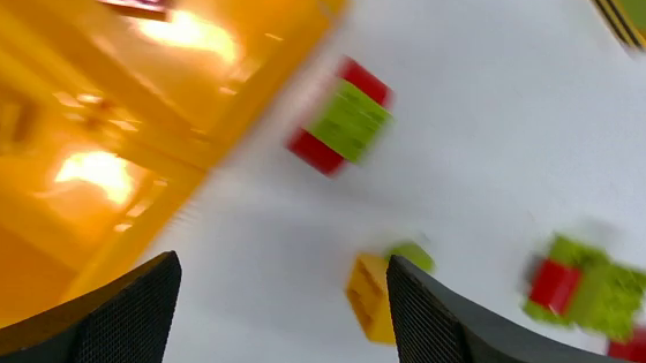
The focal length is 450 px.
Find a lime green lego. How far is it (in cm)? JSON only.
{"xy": [353, 118], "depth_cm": 22.7}
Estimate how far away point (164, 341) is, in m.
0.135
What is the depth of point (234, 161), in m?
0.283
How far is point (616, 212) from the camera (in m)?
0.324
